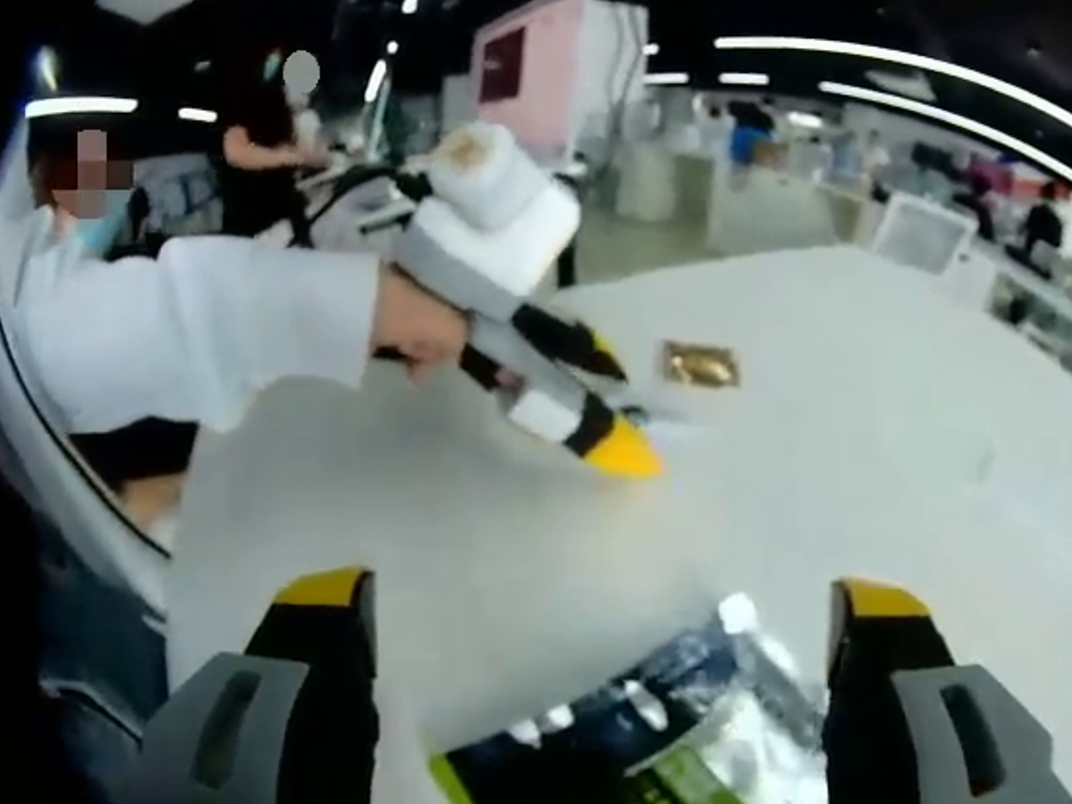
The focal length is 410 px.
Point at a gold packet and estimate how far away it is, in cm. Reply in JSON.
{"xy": [691, 363], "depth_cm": 33.8}
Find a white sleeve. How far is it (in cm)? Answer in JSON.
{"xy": [307, 312], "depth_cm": 15.0}
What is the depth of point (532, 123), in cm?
44.2
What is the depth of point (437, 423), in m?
0.28
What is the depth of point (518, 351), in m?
0.20
